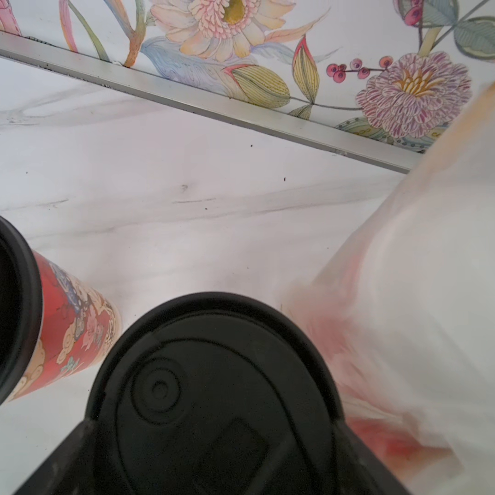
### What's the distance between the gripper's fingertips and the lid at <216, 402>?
0.5 inches

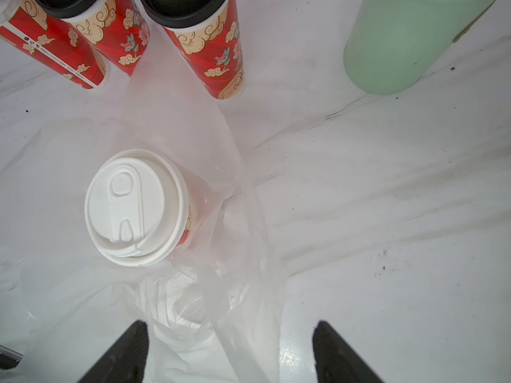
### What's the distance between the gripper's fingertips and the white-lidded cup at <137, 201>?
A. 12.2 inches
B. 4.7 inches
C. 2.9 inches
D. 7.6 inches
B

